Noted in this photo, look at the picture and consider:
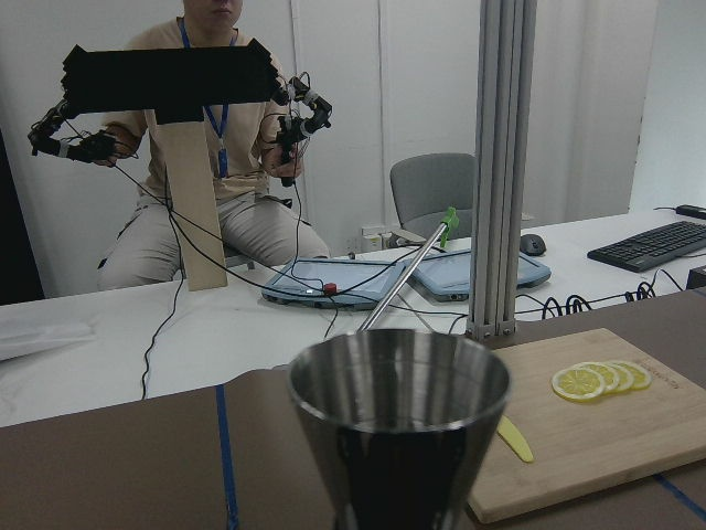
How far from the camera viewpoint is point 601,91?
240.3cm

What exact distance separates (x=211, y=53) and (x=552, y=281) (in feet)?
2.985

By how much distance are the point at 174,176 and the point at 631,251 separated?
3.713 ft

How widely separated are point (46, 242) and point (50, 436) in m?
1.992

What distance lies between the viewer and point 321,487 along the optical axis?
1.648 ft

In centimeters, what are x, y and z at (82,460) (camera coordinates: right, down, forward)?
(-29.3, 20.9, 55.2)

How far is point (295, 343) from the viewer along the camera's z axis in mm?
981

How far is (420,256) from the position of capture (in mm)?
1210

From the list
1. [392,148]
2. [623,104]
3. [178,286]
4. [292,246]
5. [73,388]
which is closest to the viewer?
[73,388]

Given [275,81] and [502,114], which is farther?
[275,81]

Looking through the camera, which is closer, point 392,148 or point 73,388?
point 73,388

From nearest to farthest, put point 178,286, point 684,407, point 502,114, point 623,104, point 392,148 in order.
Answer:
point 684,407
point 502,114
point 178,286
point 623,104
point 392,148

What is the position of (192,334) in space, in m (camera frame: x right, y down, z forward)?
(-0.326, 0.134, 1.040)

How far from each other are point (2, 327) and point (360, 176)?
1.939m

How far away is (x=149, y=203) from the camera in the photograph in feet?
5.199

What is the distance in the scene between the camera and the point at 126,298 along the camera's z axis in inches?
48.04

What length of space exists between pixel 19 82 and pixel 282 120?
146.2 cm

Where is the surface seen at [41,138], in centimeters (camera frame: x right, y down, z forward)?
(-76.2, -31.6, 124.7)

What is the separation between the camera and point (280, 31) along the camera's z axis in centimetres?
231.7

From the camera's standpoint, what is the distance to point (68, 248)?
2.321 metres

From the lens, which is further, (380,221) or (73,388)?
(380,221)

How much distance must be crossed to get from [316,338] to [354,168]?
5.828 feet

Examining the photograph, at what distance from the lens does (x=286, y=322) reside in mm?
1066
